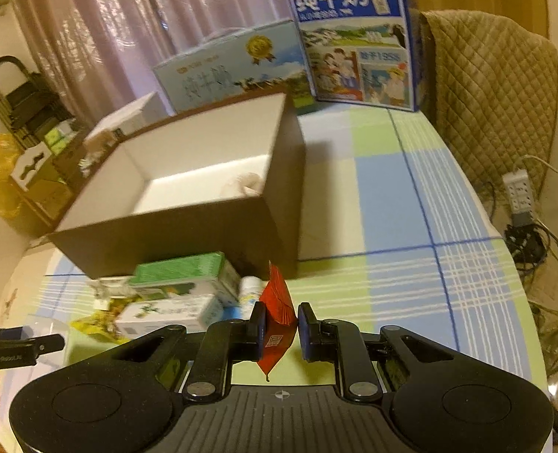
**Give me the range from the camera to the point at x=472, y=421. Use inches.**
about 1.4 in

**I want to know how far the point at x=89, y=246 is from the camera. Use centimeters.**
about 28.8 cm

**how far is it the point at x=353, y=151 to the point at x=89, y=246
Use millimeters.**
about 395 mm

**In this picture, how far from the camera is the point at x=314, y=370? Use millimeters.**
about 214 mm

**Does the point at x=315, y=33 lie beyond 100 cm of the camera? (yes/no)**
no

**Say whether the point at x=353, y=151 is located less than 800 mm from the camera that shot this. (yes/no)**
yes

